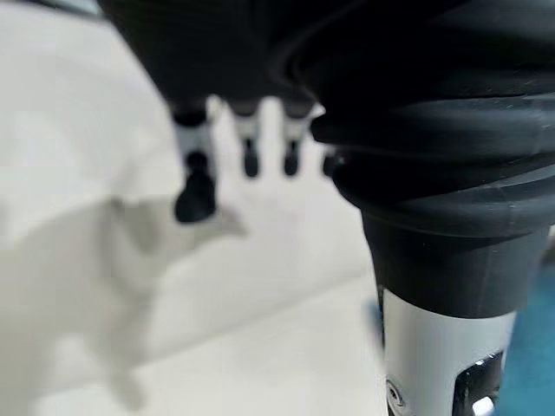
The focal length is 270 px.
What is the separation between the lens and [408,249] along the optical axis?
0.259 feet

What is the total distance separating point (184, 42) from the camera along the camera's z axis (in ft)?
0.235

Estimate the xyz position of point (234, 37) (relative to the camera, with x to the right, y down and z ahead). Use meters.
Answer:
(-0.012, -0.047, 0.069)

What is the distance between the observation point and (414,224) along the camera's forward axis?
67 millimetres

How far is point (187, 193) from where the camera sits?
141 mm

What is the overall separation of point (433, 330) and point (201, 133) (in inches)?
4.95

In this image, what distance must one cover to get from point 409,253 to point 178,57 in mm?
87

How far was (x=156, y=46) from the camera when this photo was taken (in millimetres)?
75

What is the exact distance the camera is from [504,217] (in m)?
0.061

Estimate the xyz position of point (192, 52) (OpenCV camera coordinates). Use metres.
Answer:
(-0.025, -0.047, 0.075)

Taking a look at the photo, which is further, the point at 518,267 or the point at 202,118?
the point at 202,118

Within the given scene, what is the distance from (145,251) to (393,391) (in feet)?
0.939

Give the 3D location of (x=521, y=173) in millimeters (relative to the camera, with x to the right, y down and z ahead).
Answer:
(53, -11, 61)

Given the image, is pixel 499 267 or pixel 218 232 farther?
pixel 218 232

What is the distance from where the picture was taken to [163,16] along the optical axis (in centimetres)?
6.5

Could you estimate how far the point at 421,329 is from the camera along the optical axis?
0.291 ft

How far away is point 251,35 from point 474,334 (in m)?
0.105

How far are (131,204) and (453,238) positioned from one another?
31.5 centimetres

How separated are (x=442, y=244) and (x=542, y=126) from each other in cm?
3.3

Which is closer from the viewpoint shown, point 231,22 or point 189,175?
point 231,22

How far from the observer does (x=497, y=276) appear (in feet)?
0.243

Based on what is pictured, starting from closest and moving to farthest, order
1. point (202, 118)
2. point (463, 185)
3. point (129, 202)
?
1. point (463, 185)
2. point (202, 118)
3. point (129, 202)

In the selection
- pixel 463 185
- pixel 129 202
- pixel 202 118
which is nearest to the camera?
pixel 463 185
